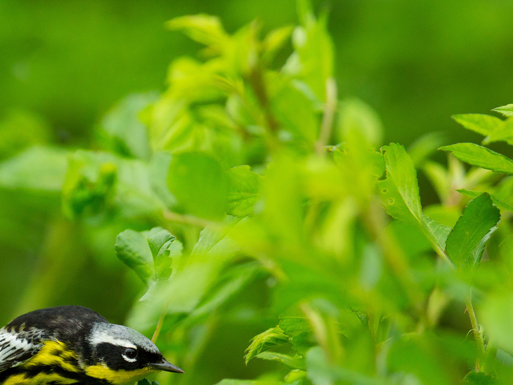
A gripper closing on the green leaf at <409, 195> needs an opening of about 15 mm.
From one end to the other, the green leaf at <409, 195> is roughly 44 mm.
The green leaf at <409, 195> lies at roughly 515 mm from the camera.
